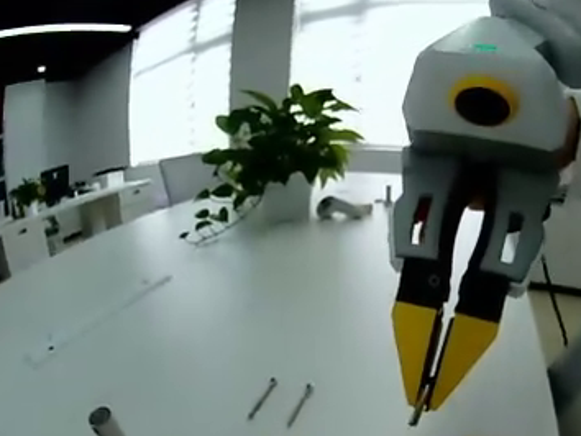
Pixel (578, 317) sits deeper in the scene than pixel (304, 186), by 60.1 cm.
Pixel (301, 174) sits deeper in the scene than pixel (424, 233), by 76.1 cm.
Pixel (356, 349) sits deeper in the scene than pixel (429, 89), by 20.1 cm.
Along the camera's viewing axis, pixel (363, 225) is 83.0 cm out.
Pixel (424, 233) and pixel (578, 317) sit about 223.2 cm from each other.
